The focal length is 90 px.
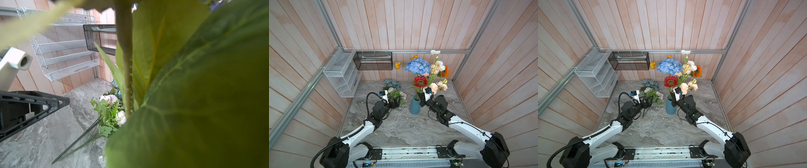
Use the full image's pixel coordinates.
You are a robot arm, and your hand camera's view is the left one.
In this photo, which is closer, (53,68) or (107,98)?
(107,98)

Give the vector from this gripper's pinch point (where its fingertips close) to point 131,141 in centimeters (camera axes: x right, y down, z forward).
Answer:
(0.3, -1.8, -4.0)

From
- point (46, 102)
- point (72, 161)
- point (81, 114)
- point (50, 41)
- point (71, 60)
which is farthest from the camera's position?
point (71, 60)

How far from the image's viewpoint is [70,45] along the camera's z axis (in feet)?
1.835

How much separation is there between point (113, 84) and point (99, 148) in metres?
0.266

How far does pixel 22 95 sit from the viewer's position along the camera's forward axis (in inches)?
5.29

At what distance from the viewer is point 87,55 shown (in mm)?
689

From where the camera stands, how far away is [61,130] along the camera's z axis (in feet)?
1.363

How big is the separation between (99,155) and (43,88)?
543 mm

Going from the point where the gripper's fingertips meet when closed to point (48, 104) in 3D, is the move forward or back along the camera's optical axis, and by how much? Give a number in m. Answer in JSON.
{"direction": "forward", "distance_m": 0.055}

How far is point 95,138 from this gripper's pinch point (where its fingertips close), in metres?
0.358

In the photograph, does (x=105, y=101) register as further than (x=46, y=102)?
Yes

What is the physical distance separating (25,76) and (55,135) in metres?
0.373

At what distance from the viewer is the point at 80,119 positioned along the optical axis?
1.527ft

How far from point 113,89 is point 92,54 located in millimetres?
396

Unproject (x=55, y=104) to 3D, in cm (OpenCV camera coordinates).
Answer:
(-11.8, 3.4, 15.3)

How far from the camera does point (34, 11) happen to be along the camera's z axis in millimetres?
429

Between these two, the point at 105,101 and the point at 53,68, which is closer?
the point at 105,101

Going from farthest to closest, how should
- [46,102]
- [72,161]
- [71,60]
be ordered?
[71,60] → [72,161] → [46,102]

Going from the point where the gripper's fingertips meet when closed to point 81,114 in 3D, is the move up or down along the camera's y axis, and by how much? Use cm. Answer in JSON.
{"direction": "down", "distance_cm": 10.5}

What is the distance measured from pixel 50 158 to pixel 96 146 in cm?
15.1

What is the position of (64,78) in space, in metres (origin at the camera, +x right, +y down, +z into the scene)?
(-0.455, -0.022, 0.679)

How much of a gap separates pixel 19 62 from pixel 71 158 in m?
0.322

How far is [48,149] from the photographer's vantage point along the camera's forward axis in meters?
0.349

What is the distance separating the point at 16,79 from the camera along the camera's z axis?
489mm

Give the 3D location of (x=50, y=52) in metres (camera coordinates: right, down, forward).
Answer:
(-0.421, -0.157, 0.515)

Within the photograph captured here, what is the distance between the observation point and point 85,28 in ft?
1.766
